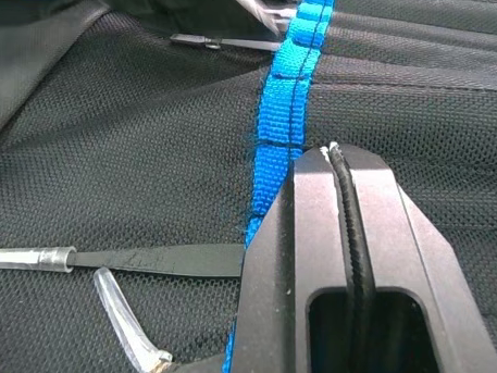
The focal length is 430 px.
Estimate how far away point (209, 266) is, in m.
0.09
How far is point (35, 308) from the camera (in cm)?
9.2
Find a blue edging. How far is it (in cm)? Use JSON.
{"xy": [281, 134], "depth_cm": 10.9}
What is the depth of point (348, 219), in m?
0.07
